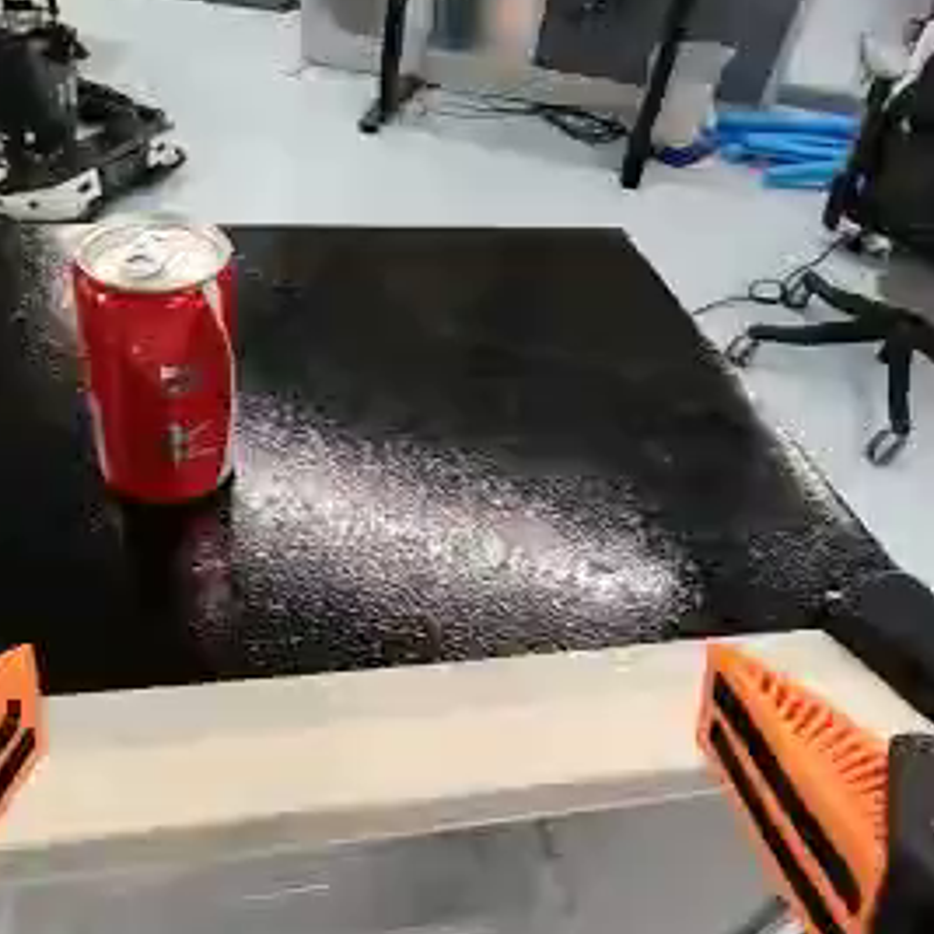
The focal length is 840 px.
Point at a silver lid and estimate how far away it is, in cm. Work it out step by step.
Pixel: (145, 257)
Endpoints: (78, 255), (229, 255)
Apparent size = 229 − 78 = 151 px
Actual size ≈ 5.3 cm
Distance from the camera = focal length × actual size ÷ apparent size = 840 × 5.3 ÷ 151 = 29.5 cm
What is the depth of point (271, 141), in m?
2.659
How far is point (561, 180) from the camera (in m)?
2.658
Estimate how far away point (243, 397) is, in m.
0.408
